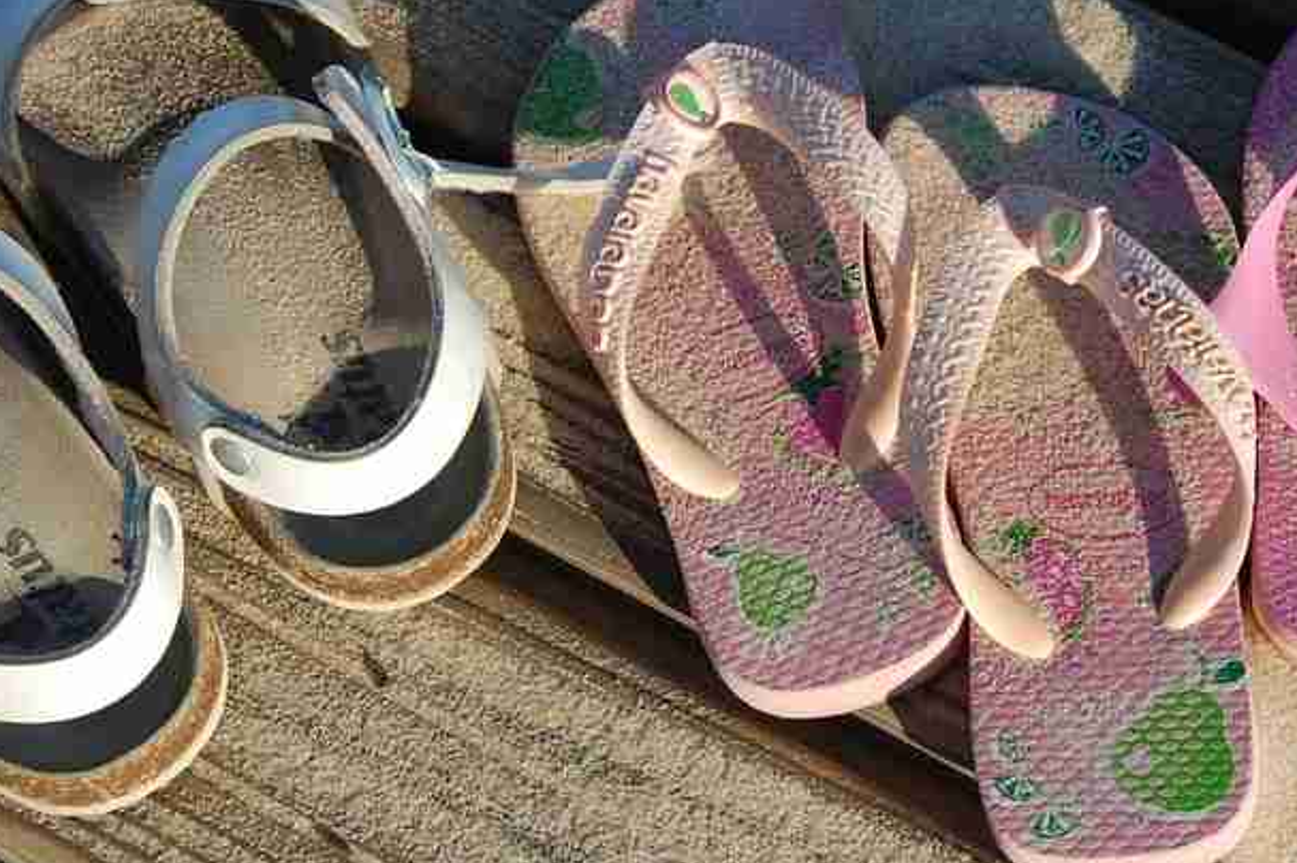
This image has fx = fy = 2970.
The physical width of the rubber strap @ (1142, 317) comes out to 7.7 centimetres.
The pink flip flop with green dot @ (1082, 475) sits 71.4 centimetres from the camera.
